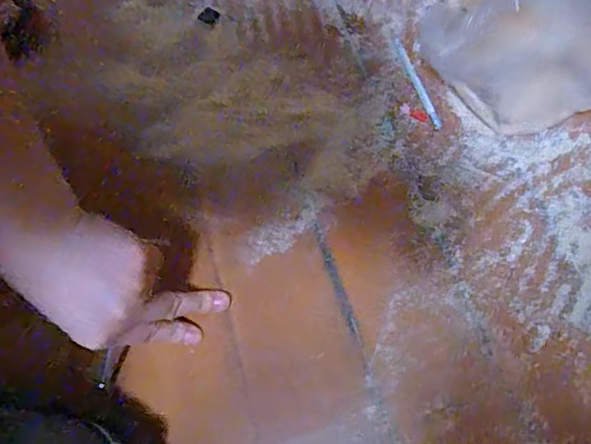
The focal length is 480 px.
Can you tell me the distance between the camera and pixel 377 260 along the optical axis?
1.283 feet

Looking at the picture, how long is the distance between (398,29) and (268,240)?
0.25 metres

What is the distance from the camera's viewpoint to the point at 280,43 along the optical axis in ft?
1.59

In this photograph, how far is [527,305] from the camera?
0.36 m

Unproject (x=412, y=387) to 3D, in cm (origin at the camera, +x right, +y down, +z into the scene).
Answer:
(8.8, 12.2, 35.7)

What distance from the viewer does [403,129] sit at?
42.3cm

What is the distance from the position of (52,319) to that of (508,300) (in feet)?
1.04

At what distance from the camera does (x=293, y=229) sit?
411 mm

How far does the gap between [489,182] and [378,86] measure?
13.6cm

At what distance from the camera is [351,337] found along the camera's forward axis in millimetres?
378

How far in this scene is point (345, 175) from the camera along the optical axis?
42.3cm

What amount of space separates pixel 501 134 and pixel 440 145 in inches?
2.20

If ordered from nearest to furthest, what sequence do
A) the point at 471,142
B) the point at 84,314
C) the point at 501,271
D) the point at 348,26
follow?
the point at 84,314
the point at 501,271
the point at 471,142
the point at 348,26

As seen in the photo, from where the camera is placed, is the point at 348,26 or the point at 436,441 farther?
the point at 348,26

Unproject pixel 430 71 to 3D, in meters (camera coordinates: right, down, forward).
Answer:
(0.128, -0.142, 0.435)

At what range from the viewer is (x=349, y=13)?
48.3cm

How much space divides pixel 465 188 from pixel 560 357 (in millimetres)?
150

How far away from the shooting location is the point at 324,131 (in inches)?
17.35

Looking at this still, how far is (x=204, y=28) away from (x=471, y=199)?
1.032ft

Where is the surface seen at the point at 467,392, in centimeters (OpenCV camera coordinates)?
(12.7, 12.4, 34.8)

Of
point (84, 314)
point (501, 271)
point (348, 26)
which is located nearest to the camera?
point (84, 314)

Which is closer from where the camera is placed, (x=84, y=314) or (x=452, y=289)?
(x=84, y=314)
